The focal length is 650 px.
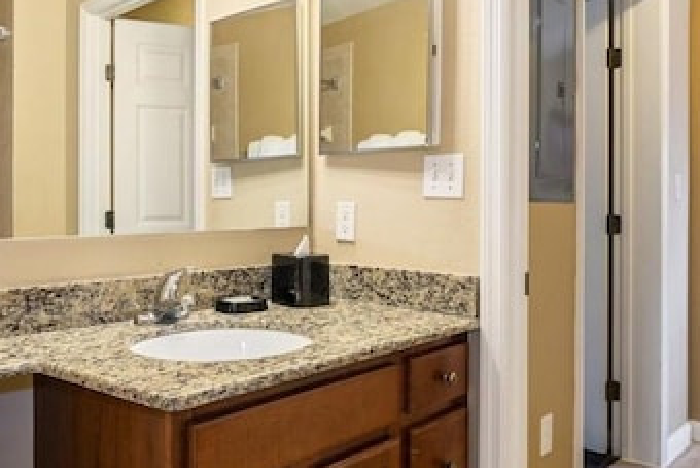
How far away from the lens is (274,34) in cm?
197

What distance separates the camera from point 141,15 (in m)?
1.65

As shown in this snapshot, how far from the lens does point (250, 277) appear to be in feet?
6.15

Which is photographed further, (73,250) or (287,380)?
(73,250)

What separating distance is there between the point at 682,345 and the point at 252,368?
8.83 feet

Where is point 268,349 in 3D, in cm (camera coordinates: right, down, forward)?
(-19, 26, 150)

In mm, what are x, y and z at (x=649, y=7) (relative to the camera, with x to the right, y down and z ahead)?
(1235, -961, 2941)

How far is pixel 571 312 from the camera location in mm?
2275

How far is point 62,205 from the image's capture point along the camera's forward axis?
1.45 meters

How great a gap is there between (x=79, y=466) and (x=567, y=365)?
1625 mm

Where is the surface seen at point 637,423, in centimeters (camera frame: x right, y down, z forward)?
(121, 81, 309)

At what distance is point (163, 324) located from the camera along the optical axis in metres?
1.51

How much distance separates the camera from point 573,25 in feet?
7.38

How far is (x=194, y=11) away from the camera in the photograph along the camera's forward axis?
1.78 metres

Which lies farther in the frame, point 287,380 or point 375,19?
point 375,19

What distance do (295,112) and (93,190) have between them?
734mm

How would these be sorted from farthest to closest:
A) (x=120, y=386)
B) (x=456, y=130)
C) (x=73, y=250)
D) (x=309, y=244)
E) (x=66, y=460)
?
1. (x=309, y=244)
2. (x=456, y=130)
3. (x=73, y=250)
4. (x=66, y=460)
5. (x=120, y=386)

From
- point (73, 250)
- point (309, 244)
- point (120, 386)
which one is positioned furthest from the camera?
point (309, 244)

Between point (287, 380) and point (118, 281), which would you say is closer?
point (287, 380)

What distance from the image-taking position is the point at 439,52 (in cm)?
172

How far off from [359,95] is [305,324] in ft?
2.31

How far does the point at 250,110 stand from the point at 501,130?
0.74 meters

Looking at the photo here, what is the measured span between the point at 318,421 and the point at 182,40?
1.11 meters
